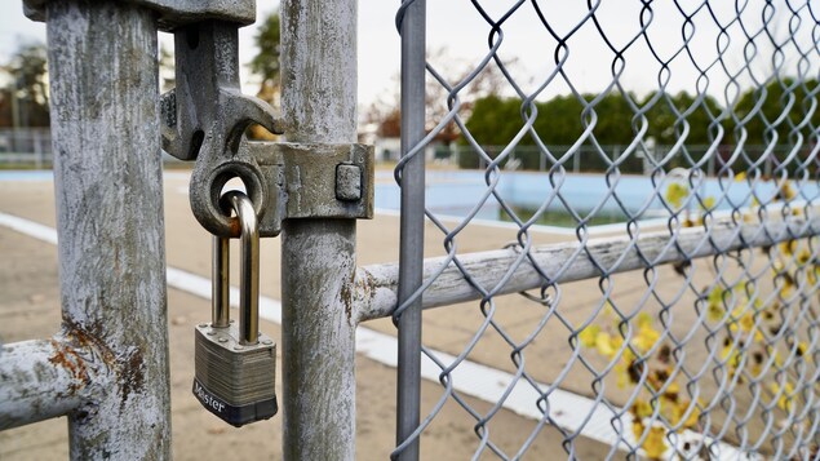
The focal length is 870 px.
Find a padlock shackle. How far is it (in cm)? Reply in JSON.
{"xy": [247, 265], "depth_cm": 40.9}
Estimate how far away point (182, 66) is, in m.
0.419
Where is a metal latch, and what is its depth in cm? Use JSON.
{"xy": [264, 163], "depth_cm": 43.1}
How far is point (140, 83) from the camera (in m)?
0.378
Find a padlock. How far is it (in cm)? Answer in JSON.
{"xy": [235, 341], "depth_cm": 42.0}
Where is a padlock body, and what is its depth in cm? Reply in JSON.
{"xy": [235, 375], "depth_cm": 40.6}
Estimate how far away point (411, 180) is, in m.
0.476
